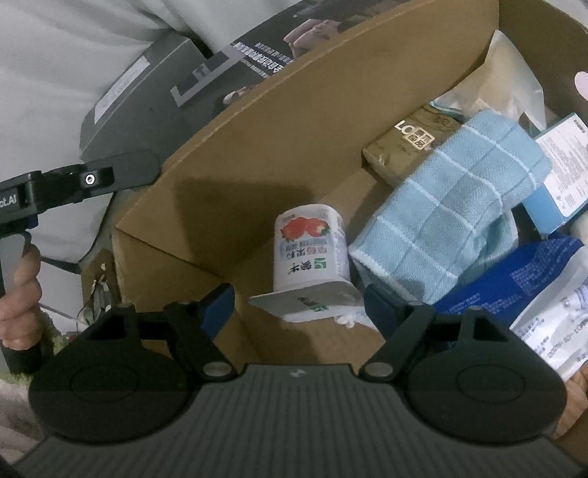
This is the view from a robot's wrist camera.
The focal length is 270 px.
(1) The spot at pixel (438, 328) and the spot at pixel (439, 8): how much farther off is the second one? Measure in centimetres.
Solution: 6 cm
(2) i need the depth for the cardboard box at (294, 121)
Measure in centimetres.
Solution: 17 cm
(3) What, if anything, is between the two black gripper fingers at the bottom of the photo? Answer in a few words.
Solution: Nothing clearly held; a white container is just beyond
(4) What's the camera's distance to the spot at pixel (437, 26)? Measure in centimetres.
Solution: 15 cm
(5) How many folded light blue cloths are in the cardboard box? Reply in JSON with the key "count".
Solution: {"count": 1}
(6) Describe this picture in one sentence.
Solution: A black gripper reaches into an open cardboard box holding a white container with a red design on its label, a folded light blue cloth, a small brown box and various packets, with a hand and dark boxes visible outside it on the left.
